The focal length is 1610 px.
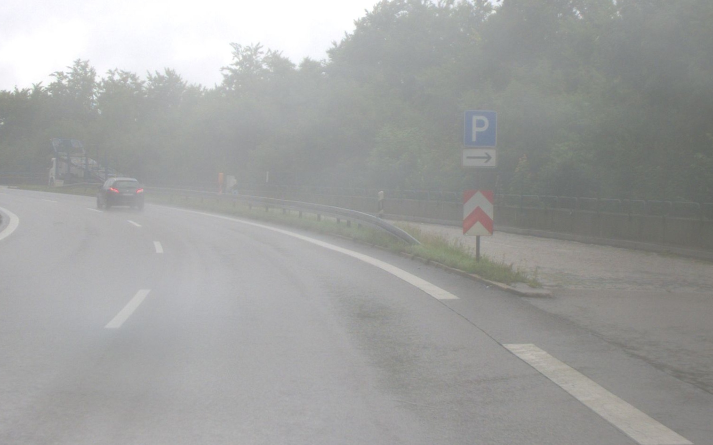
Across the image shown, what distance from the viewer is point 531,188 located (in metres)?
26.7

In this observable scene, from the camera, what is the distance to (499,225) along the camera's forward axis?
87.7 ft

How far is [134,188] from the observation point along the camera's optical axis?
72990mm

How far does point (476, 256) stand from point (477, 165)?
59.7 inches

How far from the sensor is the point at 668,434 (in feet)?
31.9

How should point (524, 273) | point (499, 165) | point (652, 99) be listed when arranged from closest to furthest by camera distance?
point (524, 273), point (499, 165), point (652, 99)

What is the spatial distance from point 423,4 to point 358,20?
1101 millimetres

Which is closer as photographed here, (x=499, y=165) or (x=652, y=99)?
(x=499, y=165)

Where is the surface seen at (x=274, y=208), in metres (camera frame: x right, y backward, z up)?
(-1.37, -26.75, 0.23)

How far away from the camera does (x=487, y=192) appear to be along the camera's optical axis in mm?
26766

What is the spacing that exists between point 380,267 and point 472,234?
1617mm

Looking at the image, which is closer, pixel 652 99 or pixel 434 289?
pixel 434 289

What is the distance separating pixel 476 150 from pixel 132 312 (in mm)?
9404

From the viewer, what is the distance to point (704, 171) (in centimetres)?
5359

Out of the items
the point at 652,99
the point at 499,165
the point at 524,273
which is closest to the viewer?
the point at 524,273

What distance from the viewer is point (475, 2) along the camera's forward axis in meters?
26.5

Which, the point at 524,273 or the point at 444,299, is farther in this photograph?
the point at 444,299

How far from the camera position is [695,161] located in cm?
5466

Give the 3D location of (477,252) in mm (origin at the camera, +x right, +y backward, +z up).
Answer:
(2005, -26730, -487)

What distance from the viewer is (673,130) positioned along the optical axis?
59833 mm

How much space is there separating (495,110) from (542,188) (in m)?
1.49

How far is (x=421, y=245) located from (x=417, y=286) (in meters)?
6.53

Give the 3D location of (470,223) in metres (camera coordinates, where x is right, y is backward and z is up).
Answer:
(1.90, -26.78, -0.01)
